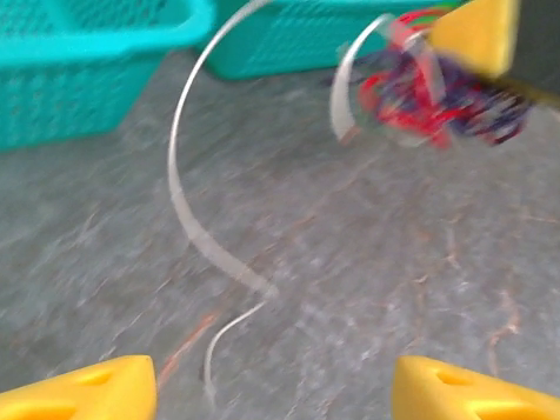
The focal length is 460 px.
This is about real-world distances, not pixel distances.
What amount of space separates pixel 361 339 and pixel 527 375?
13.0 centimetres

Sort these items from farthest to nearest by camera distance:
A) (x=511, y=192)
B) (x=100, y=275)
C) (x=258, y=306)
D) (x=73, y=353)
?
(x=511, y=192) > (x=258, y=306) > (x=100, y=275) > (x=73, y=353)

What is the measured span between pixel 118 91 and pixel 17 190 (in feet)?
0.269

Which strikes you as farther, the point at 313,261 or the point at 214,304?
the point at 313,261

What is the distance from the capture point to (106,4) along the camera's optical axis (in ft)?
1.016

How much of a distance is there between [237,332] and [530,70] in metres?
0.193

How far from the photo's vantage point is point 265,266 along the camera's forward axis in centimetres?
29.6

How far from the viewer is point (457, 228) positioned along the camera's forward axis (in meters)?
0.388

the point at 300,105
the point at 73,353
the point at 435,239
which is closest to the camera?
the point at 73,353

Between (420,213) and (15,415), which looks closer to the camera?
(15,415)

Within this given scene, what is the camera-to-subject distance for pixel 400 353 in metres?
0.297

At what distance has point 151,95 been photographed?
344 mm

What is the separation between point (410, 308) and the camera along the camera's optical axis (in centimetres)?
32.0

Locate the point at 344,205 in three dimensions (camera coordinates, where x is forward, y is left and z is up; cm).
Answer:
(35.4, -4.9, 0.4)

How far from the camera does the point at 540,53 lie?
18.0 cm

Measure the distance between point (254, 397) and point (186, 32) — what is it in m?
0.193

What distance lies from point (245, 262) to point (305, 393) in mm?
85

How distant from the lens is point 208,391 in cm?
23.9

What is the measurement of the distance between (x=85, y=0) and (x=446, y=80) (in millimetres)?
268

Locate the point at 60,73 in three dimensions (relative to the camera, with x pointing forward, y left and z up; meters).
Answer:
(0.222, 0.107, 0.067)

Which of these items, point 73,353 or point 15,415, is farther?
point 73,353

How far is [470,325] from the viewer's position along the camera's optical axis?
33.2 centimetres

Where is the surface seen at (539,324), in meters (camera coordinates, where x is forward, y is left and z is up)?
(0.359, -0.199, -0.088)
